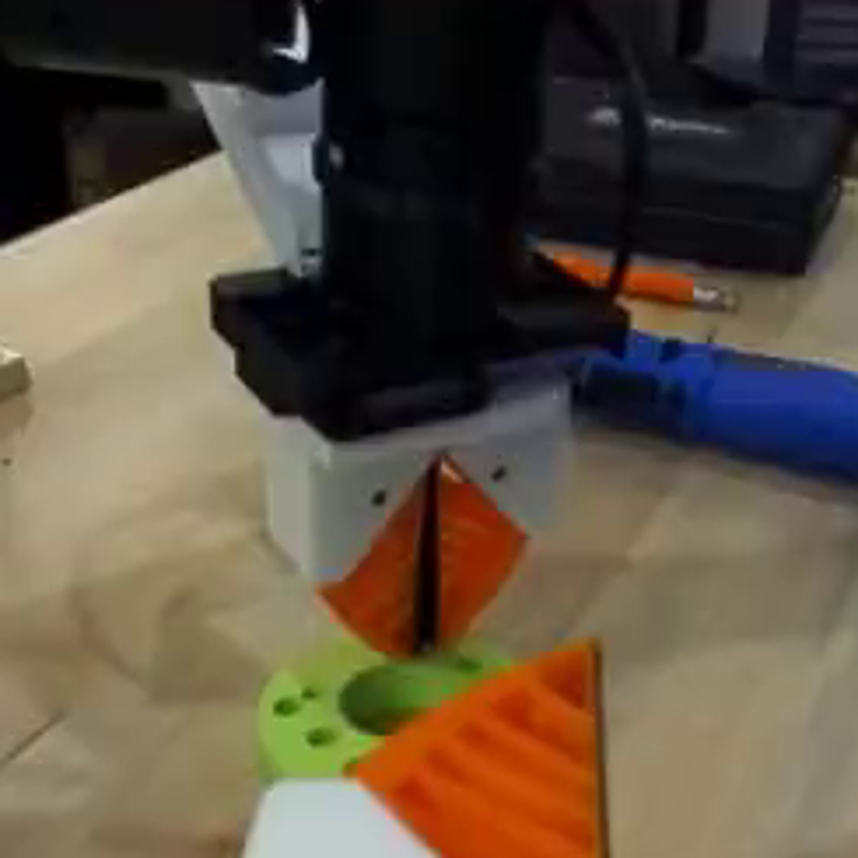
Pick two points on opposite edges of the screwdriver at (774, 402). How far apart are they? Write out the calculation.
Actual span: about 4.3 cm
Edge pixels: (760, 459), (784, 364)
Span in the image = sqrt((784 - 760)^2 + (459 - 364)^2) = 98 px
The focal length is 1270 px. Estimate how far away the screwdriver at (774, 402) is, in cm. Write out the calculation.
Depth = focal length * actual span / span in the image = 1270 * 4.3 / 98 = 55.7 cm
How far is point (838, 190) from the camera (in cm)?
87.2
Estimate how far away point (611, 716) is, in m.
0.434
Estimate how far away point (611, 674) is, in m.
0.454
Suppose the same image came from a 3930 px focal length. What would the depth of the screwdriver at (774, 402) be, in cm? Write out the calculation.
Depth = focal length * actual span / span in the image = 3930 * 4.3 / 98 = 172.4 cm
